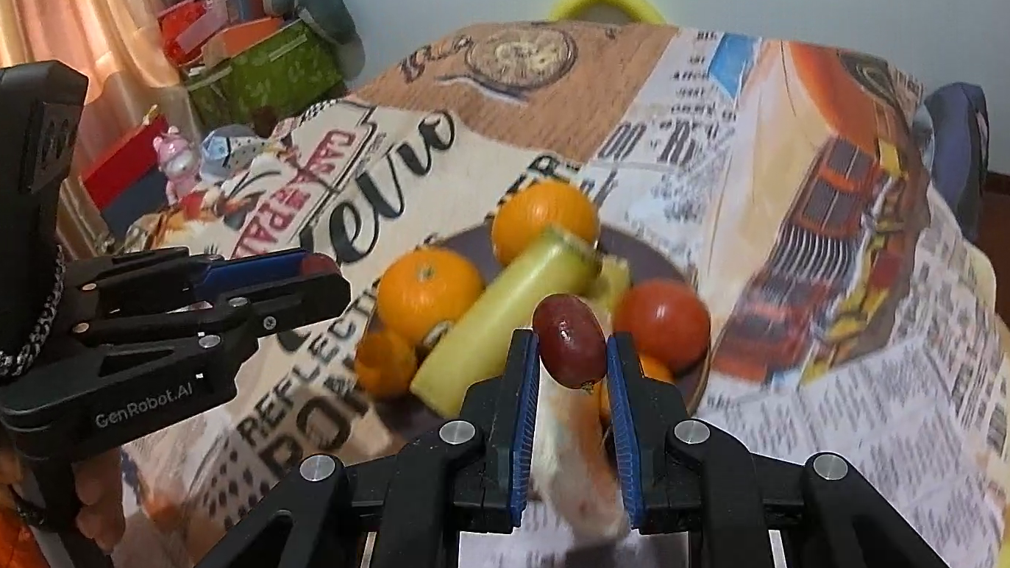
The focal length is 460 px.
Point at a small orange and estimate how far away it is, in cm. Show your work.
Pixel: (541, 204)
Opposite edges: (491, 231), (593, 205)
Span in pixels = √((593 - 491)² + (231 - 205)²) = 105 px
True span ≈ 6.2 cm
Distance from the camera = focal length × true span / span in pixels = 460 × 6.2 / 105 = 27.2 cm
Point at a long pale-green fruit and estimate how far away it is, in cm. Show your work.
Pixel: (557, 264)
Opposite edges: (422, 399), (583, 242)
Span in pixels = √((583 - 422)² + (399 - 242)²) = 225 px
True span ≈ 10.8 cm
Distance from the camera = focal length × true span / span in pixels = 460 × 10.8 / 225 = 22.1 cm
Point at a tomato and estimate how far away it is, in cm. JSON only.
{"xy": [668, 321], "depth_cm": 21.1}
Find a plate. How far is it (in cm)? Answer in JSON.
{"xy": [406, 417], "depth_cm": 20.6}
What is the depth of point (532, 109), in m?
0.457
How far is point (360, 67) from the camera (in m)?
1.496
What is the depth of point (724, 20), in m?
1.106
